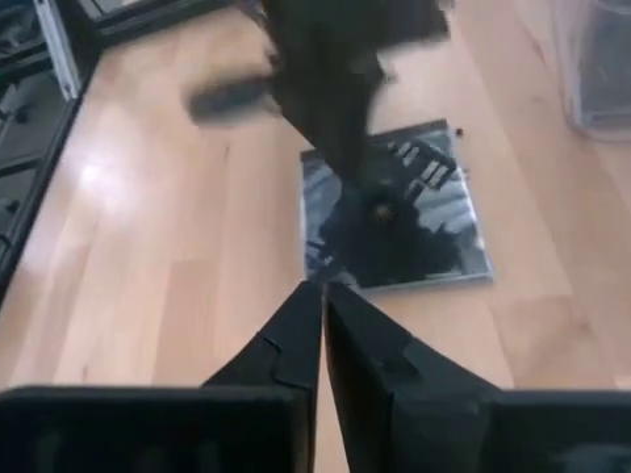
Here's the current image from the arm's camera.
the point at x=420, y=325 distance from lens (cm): 27.2
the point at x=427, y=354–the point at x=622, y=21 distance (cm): 30.8
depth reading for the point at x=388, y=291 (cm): 28.9
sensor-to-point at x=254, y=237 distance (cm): 34.4
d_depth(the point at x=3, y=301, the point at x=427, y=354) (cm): 31.3
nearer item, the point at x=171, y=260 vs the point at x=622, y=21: point at x=622, y=21
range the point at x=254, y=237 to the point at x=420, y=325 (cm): 14.6
